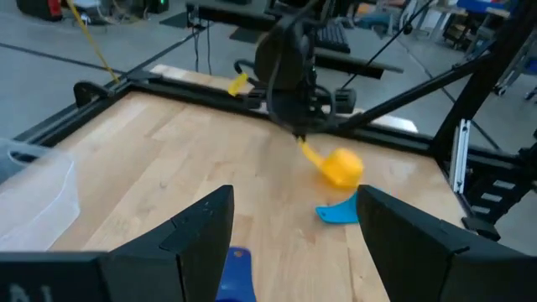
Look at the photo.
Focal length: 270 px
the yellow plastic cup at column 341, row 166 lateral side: right
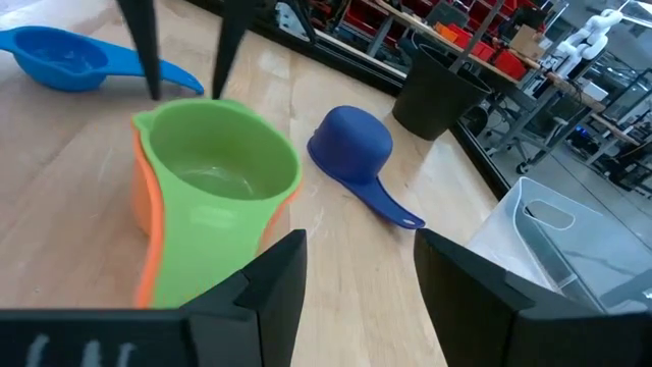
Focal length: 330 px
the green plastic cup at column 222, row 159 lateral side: left
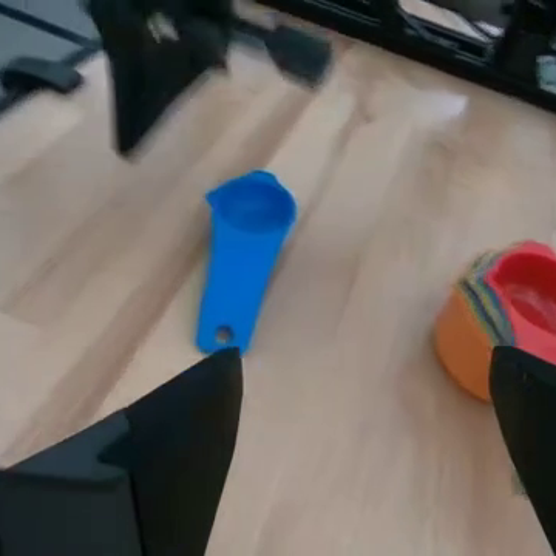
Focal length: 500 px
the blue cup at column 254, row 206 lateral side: left
